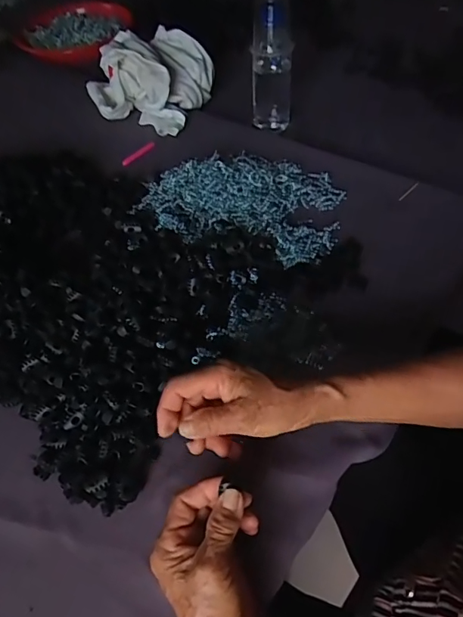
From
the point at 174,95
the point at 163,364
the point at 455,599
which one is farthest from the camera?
the point at 174,95

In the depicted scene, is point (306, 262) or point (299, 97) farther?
point (299, 97)

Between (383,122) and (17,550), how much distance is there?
0.762 metres

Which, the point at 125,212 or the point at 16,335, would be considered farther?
the point at 125,212

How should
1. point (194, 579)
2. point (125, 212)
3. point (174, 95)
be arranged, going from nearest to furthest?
1. point (194, 579)
2. point (125, 212)
3. point (174, 95)

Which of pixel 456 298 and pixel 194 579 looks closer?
pixel 194 579

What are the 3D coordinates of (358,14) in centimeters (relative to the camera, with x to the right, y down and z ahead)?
(28.8, -66.5, 110.4)

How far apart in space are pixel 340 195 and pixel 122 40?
1.551 feet

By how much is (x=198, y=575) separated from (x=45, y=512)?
0.165 m

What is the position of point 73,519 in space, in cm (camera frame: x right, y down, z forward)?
(-13.4, 17.9, 39.1)

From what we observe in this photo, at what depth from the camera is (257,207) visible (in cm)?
62.2

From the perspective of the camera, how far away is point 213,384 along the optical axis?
0.370 m

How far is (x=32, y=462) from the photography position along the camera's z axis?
0.429 metres

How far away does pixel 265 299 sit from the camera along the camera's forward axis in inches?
20.85

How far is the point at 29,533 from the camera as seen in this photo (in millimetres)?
386

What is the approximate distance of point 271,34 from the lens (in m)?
0.683

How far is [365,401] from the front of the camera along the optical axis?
37.4 centimetres

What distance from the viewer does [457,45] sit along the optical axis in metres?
0.918

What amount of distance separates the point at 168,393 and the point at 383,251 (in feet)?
1.322

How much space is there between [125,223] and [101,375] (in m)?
0.222

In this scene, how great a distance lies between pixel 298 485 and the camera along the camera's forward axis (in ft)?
1.333

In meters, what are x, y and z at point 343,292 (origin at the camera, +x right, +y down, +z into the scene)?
(0.121, -0.017, 0.520)

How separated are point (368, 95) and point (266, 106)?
0.572 ft
